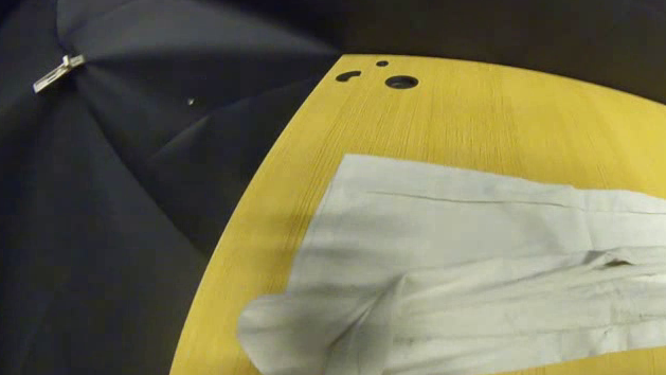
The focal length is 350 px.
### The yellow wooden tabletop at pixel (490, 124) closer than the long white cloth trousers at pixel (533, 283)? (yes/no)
no

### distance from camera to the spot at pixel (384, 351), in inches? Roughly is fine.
about 8 inches

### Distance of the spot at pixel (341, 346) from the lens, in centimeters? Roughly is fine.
about 22 centimeters

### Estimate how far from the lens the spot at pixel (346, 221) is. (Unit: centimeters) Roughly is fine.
about 32 centimeters

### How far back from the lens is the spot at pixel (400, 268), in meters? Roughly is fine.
about 0.27 meters

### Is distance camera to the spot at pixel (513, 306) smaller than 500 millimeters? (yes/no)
yes

